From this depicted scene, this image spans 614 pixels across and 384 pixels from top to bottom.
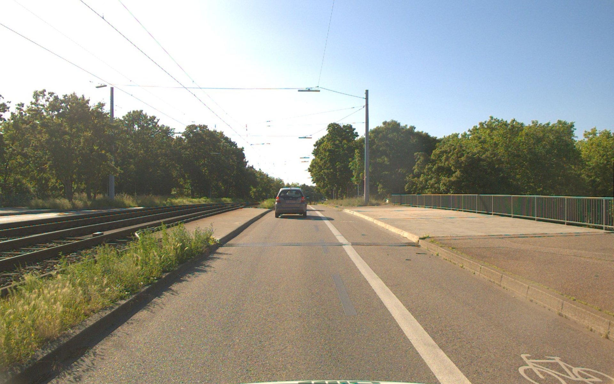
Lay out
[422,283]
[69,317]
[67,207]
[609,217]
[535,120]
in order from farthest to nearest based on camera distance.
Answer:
[535,120] → [67,207] → [609,217] → [422,283] → [69,317]

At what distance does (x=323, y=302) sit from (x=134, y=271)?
2.77 m

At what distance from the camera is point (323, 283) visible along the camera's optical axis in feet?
27.4

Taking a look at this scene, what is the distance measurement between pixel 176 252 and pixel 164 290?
196 cm

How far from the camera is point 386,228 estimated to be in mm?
19464

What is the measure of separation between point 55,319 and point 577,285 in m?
6.76

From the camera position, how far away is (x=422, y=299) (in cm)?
730

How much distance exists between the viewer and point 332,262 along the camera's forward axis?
10.7m

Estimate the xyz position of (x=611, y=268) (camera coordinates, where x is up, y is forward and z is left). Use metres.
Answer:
(-1.29, 8.78, -5.09)

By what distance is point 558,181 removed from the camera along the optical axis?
6183 centimetres

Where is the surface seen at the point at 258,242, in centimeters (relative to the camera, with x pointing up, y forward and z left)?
(-141, 1419, 146)

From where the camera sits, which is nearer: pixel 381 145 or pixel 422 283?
pixel 422 283

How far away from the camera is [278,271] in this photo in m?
9.48

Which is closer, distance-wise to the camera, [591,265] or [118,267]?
[118,267]

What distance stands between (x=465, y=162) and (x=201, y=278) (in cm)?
3493

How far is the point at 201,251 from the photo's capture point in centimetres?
1114

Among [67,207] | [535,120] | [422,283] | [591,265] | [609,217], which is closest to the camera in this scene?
[422,283]

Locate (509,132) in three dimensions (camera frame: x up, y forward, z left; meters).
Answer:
(6.41, 61.84, -23.64)

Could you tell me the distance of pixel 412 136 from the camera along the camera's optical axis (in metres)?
64.7

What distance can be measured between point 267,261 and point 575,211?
12300mm

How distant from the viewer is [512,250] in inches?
445

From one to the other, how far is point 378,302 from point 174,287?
10.3ft

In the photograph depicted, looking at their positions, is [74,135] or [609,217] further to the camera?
[74,135]
